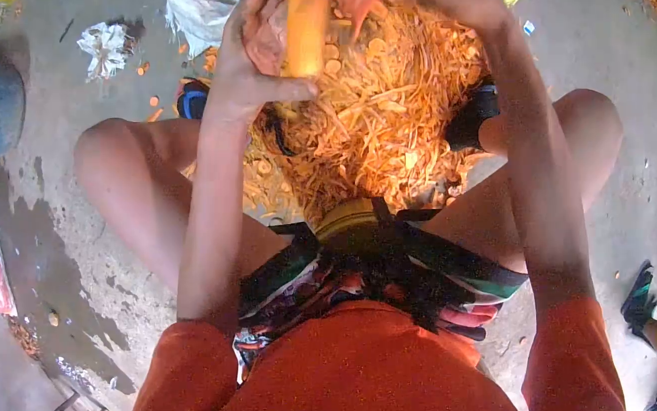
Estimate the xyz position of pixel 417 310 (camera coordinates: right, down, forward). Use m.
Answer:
(0.119, 0.138, 0.381)

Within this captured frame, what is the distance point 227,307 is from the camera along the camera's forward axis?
31.2cm

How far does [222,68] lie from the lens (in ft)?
0.810

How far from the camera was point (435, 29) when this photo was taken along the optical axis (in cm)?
60.2

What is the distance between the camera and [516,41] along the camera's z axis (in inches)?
8.14

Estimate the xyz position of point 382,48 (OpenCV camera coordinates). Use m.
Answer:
(0.105, -0.284, 0.510)

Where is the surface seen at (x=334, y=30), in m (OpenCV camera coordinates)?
(0.018, -0.319, 0.504)

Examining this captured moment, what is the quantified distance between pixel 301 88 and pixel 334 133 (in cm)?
46.7

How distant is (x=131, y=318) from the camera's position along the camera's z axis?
0.973m

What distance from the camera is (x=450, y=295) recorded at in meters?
0.380

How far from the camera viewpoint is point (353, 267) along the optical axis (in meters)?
0.439

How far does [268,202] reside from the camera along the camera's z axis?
2.683 ft

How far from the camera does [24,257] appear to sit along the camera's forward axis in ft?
3.182
